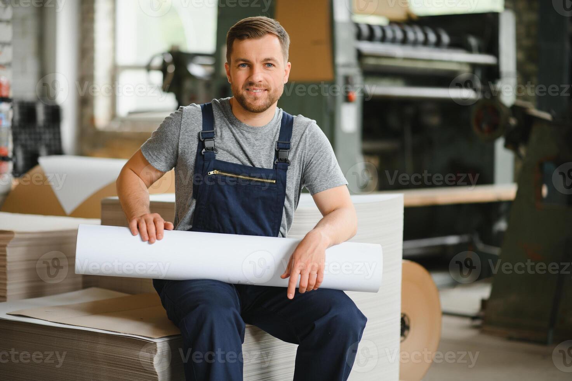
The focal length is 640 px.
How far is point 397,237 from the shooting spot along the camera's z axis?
7.73 ft

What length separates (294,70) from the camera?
14.1ft

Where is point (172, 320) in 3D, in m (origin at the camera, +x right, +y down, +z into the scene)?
(-0.32, 0.36, 1.81)

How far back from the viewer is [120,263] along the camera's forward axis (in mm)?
1773

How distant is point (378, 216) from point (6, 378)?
1.32 metres

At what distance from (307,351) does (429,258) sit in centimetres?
422

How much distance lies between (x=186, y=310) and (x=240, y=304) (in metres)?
0.23

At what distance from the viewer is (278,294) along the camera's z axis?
1876 mm

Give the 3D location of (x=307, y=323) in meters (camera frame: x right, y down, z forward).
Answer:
(0.06, 0.37, 1.79)

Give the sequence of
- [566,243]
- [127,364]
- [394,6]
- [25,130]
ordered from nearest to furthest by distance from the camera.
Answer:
1. [127,364]
2. [566,243]
3. [394,6]
4. [25,130]

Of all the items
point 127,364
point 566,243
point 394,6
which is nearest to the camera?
point 127,364

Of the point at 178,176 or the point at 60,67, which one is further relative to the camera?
the point at 60,67

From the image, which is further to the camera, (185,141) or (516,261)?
(516,261)

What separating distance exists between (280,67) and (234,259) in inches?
23.8

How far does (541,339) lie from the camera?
11.9ft

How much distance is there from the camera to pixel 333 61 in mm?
4203

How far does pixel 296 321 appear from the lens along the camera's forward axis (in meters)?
1.82

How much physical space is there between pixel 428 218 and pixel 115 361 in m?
4.30

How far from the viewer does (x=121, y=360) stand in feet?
5.77

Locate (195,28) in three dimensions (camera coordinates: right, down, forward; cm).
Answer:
(-108, -193, 766)

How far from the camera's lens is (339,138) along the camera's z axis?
4.27 m

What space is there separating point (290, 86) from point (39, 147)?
4.42m

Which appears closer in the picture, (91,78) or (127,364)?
(127,364)
